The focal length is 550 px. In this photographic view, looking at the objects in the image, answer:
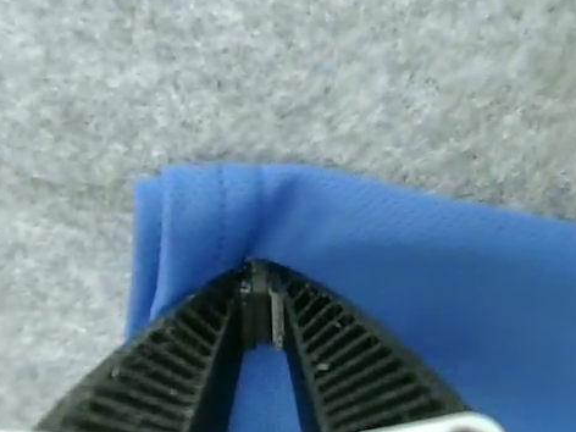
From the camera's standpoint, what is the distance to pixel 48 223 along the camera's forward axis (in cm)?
12.0

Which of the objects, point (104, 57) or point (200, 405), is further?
point (104, 57)

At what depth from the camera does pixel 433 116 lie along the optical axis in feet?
0.371

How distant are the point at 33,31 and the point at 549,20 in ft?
0.337

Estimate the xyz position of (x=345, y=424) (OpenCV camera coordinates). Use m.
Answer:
(0.008, 0.030, 0.082)

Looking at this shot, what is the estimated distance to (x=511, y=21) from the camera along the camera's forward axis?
0.355 feet

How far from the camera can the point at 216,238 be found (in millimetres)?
114

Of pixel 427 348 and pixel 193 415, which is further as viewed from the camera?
pixel 427 348

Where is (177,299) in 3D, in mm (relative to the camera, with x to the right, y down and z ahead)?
(-23, 18, 118)

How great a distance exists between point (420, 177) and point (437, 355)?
3.9 centimetres

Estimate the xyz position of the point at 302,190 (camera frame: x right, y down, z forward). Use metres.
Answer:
(0.003, -0.005, 0.113)

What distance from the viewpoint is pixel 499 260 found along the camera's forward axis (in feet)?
0.382

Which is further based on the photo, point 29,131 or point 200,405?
point 29,131

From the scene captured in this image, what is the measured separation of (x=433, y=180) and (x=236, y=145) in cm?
4.2

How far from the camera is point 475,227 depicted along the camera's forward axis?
0.115 meters

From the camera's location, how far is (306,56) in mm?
111

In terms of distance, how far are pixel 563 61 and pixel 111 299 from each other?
0.351 ft

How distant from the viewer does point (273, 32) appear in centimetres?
10.9

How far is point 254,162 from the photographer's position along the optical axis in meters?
0.115

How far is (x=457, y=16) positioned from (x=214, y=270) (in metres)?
0.071
